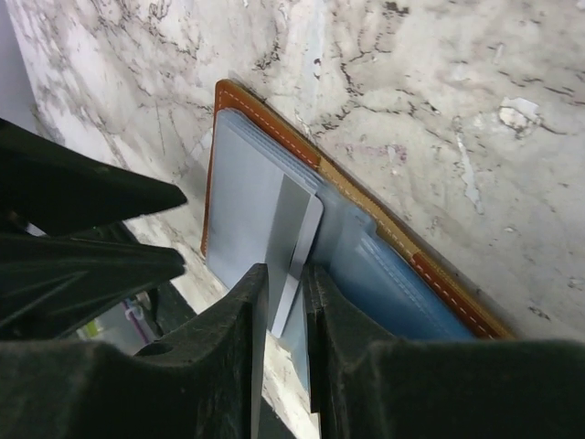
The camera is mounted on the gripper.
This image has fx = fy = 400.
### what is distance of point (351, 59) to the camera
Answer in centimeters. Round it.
11 centimeters, roughly.

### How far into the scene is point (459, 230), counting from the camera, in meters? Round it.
Roughly 0.10 meters.

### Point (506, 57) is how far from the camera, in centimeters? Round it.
It's about 8 centimeters away.

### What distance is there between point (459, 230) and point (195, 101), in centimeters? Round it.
Best guess: 14 centimeters.

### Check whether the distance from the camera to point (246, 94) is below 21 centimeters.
yep

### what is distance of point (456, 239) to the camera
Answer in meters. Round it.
I'd say 0.10 meters.

